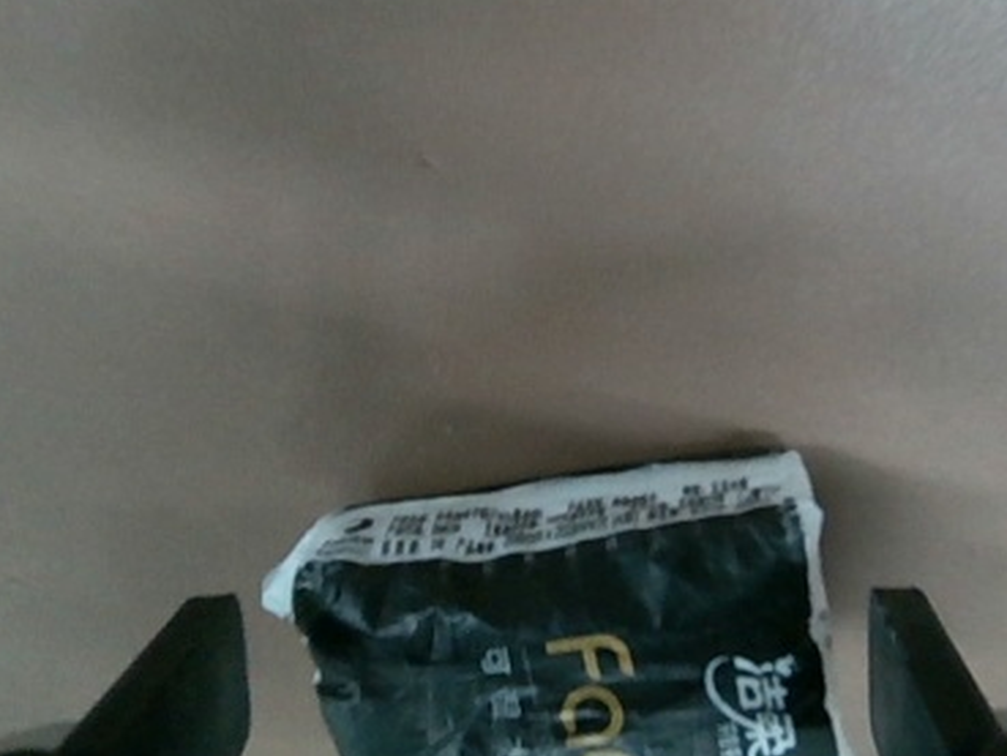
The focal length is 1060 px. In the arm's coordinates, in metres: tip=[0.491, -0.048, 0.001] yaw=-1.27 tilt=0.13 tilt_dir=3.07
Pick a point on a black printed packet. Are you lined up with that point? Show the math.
Black printed packet: at (571, 689)
Going straight down, the gripper lands at: (559, 612)
Error right in the image ≈ 0.004 m
Error up in the image ≈ 0.003 m
Image right, in the arm's axes = (cos(yaw), sin(yaw)) = (cos(-1.27), sin(-1.27)) = (0.296, -0.955)
Image up, in the arm's axes = (-sin(yaw), cos(yaw)) = (0.955, 0.296)
Move = error right · image right + error up · image up = 0.004 · (0.296, -0.955) + 0.003 · (0.955, 0.296) = (0.004, -0.003) m
Goal = tip + move = (0.491, -0.048) + (0.004, -0.003) = (0.495, -0.051) m
Length of the move = √(0.004² + (-0.003)²) = 0.005 m
Lined up (within 0.02 m)? 0.005 < 0.02, so yes
